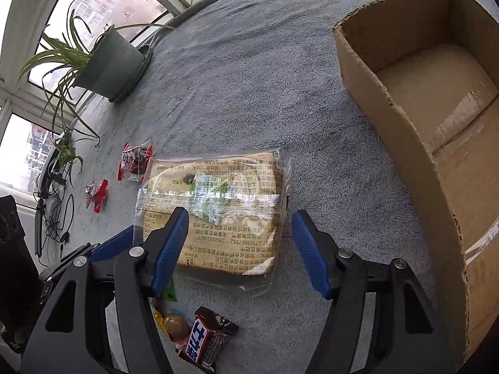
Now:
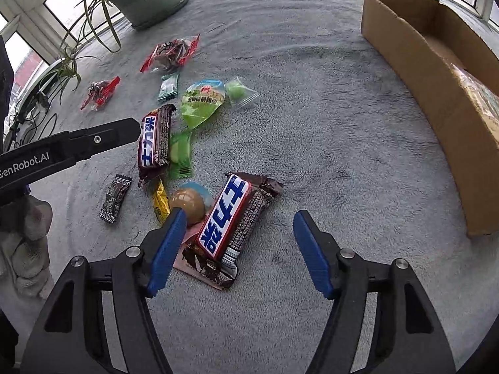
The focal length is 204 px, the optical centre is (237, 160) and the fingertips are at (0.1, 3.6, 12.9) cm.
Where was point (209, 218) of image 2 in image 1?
[191, 331]
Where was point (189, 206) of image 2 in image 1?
[177, 326]
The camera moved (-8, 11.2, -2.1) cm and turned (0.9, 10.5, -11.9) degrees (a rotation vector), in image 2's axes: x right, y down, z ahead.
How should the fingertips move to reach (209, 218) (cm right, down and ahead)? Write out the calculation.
Match in image 1: (191, 331)
Lens distortion: too large to triangulate
Estimated depth ≈ 12.8 cm
Right of the camera ≈ -1.9 cm
Down from the camera ≈ 3.8 cm
Offset = (right, down, depth) − fingertips = (-1.9, 3.8, 12.8) − (0.1, 3.6, 12.9) = (-2.0, 0.2, -0.1) cm
Between the fingers? yes
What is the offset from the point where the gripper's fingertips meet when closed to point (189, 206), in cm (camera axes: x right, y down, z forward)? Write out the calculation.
Match in image 1: (177, 326)
Lens distortion: too large to triangulate
Estimated depth ≈ 14.1 cm
Right of the camera ≈ -3.4 cm
Down from the camera ≈ 3.4 cm
Offset = (right, down, depth) − fingertips = (-3.4, 3.4, 14.1) − (0.1, 3.6, 12.9) = (-3.5, -0.2, 1.2) cm
Between the fingers? maybe
